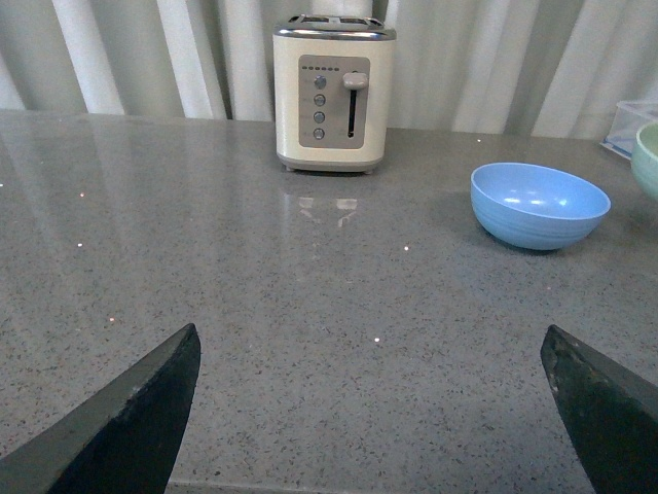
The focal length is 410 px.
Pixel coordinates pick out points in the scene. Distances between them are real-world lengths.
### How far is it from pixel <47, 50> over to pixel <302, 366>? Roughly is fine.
84 cm.

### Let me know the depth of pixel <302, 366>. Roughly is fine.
28 cm.

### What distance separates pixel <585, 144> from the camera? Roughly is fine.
76 cm.

